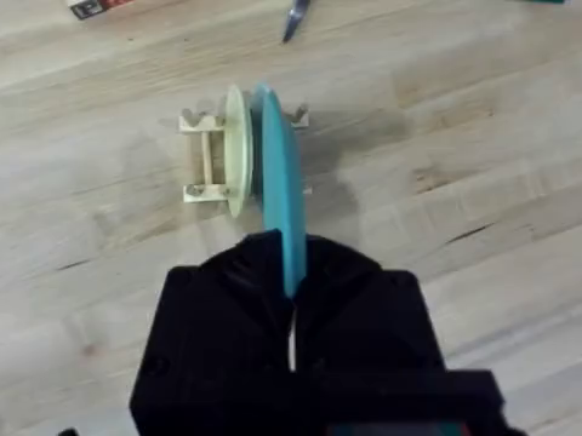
**Question:** how far between the surface at (462, 184) and the surface at (528, 153)
**Answer:** Approximately 3.2 inches.

**Question:** the depth at the surface at (136, 158)?
**Answer:** Around 17.2 inches.

**Question:** Camera distance of the surface at (20, 72)?
**Answer:** The camera is 16.6 inches from the surface at (20, 72).

